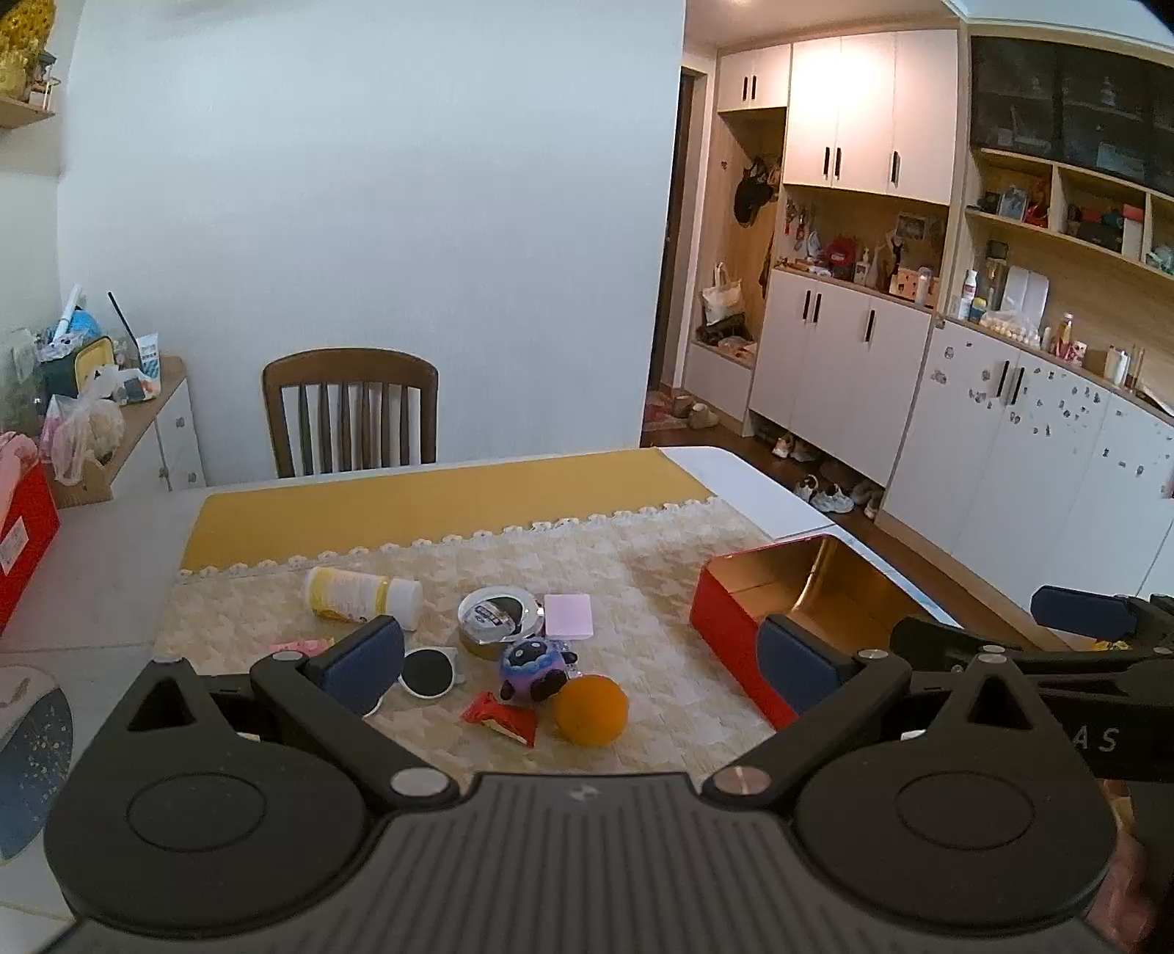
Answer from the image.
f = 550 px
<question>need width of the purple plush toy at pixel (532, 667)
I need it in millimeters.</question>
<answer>49</answer>
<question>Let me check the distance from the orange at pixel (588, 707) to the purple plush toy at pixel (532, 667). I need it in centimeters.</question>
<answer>5.3</answer>
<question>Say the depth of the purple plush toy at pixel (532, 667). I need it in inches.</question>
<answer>15.2</answer>
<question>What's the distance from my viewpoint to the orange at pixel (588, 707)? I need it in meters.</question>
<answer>0.360</answer>
